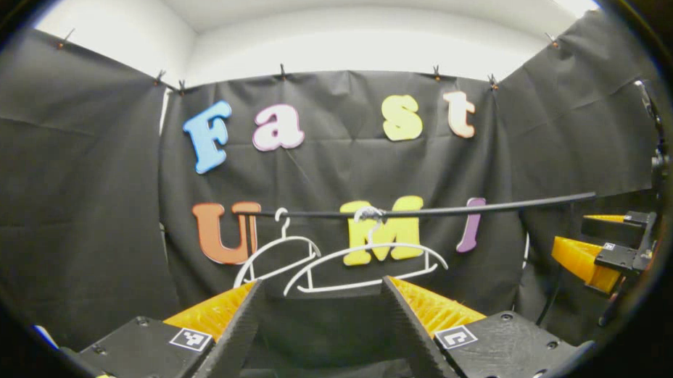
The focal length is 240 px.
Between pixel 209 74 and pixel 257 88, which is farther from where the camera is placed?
pixel 209 74

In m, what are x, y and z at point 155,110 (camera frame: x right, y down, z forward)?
(-0.795, -0.391, 0.734)

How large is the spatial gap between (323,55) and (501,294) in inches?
80.55

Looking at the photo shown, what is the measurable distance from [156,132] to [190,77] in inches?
48.38

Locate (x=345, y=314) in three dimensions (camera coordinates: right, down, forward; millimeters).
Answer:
(42, 577, 809)

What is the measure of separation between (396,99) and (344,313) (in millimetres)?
1040

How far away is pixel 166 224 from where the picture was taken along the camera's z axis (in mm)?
768

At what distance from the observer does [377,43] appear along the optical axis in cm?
152.0

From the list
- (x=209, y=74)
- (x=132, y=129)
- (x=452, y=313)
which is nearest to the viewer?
(x=452, y=313)

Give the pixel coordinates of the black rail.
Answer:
[442, 211]

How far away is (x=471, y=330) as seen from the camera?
2.64 inches

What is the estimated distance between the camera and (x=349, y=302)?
0.813m

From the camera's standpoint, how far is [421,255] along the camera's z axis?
883 millimetres

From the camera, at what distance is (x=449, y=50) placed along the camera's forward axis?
1.480m

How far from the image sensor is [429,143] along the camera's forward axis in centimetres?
92.3

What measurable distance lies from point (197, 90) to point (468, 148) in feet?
4.296

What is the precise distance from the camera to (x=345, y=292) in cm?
83.0

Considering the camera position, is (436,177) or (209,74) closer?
(436,177)
